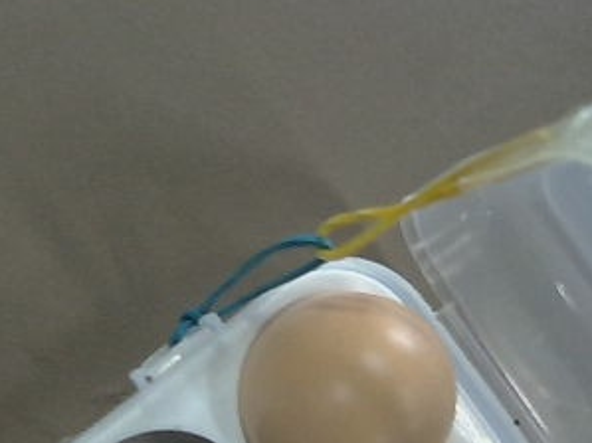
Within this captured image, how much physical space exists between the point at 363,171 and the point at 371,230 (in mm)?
17

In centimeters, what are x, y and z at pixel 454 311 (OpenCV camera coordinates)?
(4.3, 2.4, 25.1)

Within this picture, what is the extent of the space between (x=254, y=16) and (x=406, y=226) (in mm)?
70

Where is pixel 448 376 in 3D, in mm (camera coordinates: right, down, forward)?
(31, 31, 189)

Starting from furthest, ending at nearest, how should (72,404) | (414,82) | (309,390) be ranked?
(414,82) → (72,404) → (309,390)

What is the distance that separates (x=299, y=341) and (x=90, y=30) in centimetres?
10.0

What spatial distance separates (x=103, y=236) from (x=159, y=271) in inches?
0.63

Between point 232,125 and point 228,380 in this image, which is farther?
point 232,125

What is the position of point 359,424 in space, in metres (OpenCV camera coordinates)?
(0.012, 0.039, 0.181)

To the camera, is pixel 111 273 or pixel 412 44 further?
pixel 412 44

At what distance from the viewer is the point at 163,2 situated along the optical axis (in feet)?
0.780

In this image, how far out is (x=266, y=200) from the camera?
0.784 ft

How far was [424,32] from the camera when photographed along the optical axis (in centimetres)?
26.1

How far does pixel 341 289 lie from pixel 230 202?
0.155ft

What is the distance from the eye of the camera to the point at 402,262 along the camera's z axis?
249mm

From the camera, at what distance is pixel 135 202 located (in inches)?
8.98

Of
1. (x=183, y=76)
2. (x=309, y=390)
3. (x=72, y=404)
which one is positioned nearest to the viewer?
(x=309, y=390)

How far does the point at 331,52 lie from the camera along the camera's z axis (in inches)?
9.88

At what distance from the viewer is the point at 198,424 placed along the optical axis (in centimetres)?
19.3

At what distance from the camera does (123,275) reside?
225mm

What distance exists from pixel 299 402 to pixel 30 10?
0.119 m

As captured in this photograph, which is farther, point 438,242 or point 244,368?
point 438,242

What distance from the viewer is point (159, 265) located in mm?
227
